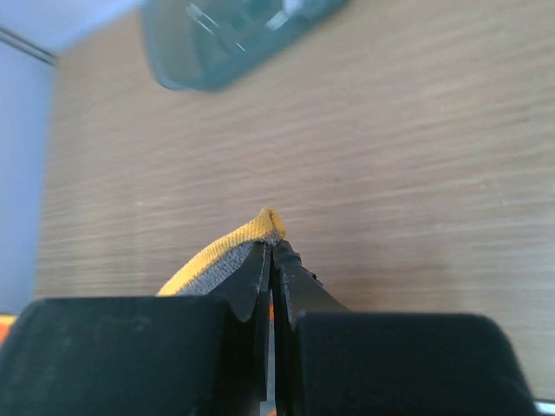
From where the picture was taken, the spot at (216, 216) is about 53.0 cm away.
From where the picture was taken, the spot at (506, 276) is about 34.2 cm away.
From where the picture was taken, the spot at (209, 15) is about 60.4 cm away.
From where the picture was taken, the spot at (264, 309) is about 8.1 cm away.
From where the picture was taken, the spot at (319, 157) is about 46.2 cm away.
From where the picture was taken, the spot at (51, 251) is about 72.7 cm away.
